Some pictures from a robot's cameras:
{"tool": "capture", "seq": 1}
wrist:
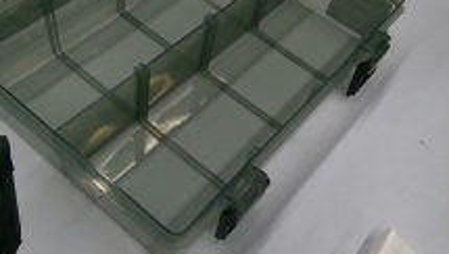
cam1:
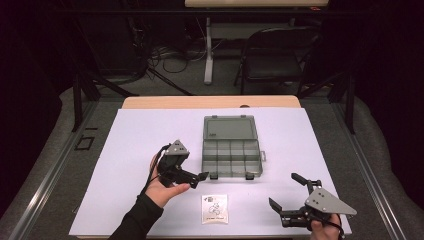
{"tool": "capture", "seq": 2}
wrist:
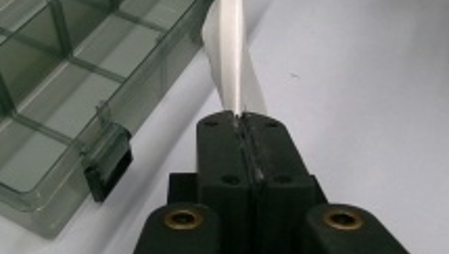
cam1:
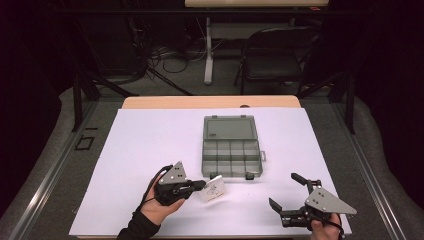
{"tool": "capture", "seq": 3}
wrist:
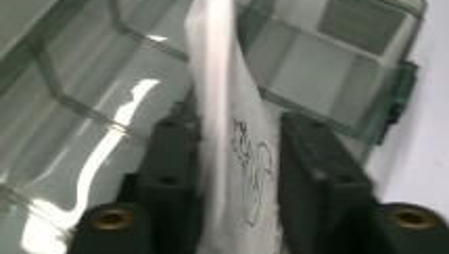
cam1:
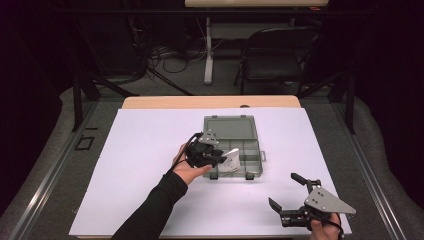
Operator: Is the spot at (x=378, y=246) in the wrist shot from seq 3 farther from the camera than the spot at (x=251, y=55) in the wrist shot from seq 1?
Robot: No.
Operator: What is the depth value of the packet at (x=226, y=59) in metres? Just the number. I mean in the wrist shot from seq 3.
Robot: 0.112
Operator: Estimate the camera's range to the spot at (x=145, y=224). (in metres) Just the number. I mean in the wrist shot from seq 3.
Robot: 0.070
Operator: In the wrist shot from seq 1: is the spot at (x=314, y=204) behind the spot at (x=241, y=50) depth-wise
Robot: No.
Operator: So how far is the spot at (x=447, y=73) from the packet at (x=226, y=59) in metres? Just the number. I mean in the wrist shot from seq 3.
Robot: 0.163
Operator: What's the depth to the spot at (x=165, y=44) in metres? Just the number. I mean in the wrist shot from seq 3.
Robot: 0.224
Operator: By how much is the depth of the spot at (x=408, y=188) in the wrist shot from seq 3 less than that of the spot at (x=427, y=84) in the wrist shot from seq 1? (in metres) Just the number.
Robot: 0.088
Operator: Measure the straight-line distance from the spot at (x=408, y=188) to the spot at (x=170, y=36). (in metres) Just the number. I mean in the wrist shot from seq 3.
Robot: 0.132
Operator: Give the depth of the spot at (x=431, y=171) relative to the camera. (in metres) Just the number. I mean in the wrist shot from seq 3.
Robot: 0.202
